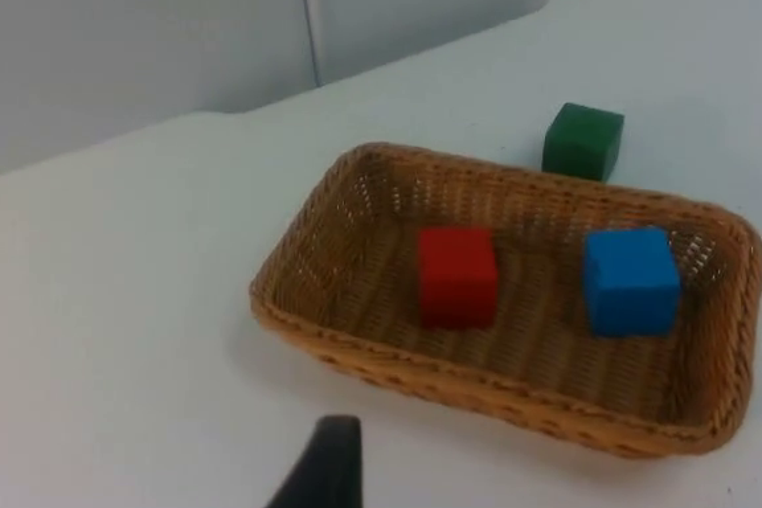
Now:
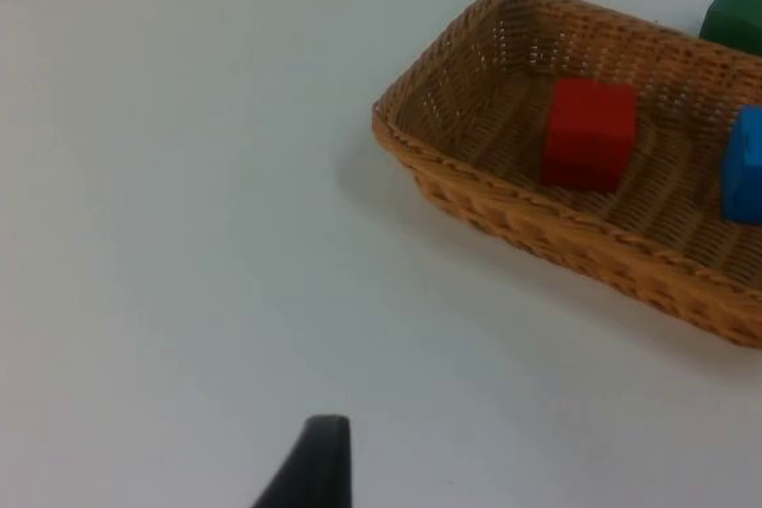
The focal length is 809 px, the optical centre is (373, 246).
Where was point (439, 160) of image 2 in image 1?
[320, 334]
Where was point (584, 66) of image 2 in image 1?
[444, 207]
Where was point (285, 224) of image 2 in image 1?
[181, 413]
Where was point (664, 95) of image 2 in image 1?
[520, 224]
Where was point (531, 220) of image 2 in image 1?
[415, 378]
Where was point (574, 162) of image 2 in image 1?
[449, 306]
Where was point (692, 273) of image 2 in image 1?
[569, 408]
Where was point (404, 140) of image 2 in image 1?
[283, 319]
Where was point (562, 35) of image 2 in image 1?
[419, 181]
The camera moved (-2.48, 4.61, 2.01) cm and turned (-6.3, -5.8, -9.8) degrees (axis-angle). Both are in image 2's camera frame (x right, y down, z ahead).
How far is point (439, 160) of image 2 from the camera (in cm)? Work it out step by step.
Match in image 1: (320, 334)
Lens distortion: small
Without the rotation = (320, 334) rotated by (6.3, 5.8, 9.8) degrees = (395, 242)
Parallax in y = 242 − 160 = 82 px
Pixels from centre = 242 − 246 = -4 px
Depth = (focal length × move down − pixels from centre × move ahead) ÷ parallax = (809 × 4.61 − (-4) × 2.01) ÷ 82 = (3729.49 − (-8.04)) ÷ 82 = 3737.53 ÷ 82 = 45.6 cm
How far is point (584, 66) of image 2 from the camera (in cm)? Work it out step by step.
Match in image 1: (444, 207)
Lens distortion: small
Without the rotation = (444, 207) rotated by (6.3, 5.8, 9.8) degrees = (542, 136)
Parallax in y = 136 − 66 = 70 px
Pixels from centre = 136 − 246 = -110 px
Depth = (focal length × move down − pixels from centre × move ahead) ÷ parallax = (809 × 4.61 − (-110) × 2.01) ÷ 70 = (3729.49 − (-221.1)) ÷ 70 = 3950.59 ÷ 70 = 56.4 cm
